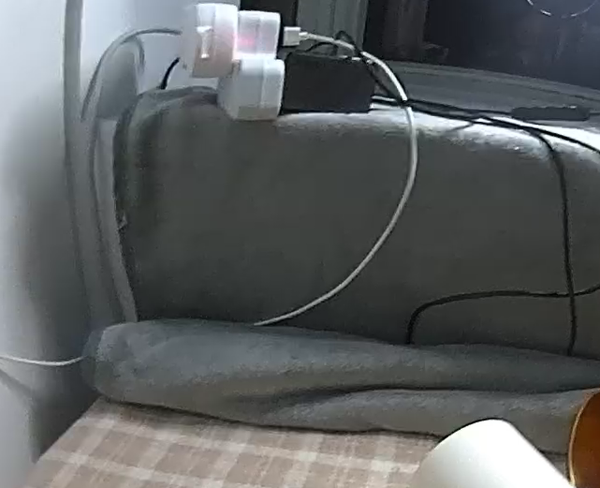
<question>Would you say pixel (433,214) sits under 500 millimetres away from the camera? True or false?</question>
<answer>true</answer>
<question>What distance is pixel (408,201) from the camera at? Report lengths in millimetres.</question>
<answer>356 millimetres</answer>
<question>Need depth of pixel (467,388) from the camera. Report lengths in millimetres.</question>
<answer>352 millimetres</answer>
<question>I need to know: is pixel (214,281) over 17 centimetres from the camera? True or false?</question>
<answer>true</answer>
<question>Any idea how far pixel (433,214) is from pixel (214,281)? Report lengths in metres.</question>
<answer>0.165 metres</answer>
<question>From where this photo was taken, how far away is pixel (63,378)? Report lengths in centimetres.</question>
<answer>43.8 centimetres</answer>
